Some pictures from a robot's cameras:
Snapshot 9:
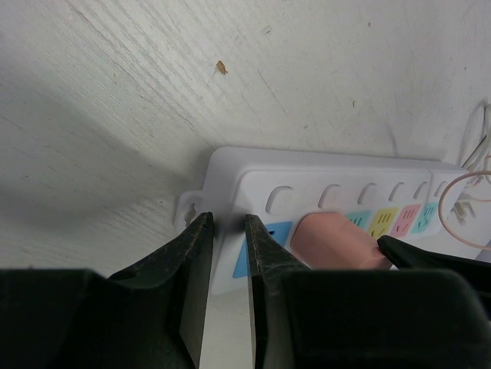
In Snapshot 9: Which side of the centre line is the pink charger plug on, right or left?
right
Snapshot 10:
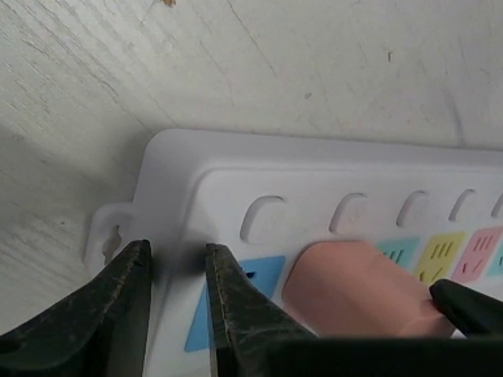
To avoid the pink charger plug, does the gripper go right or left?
left
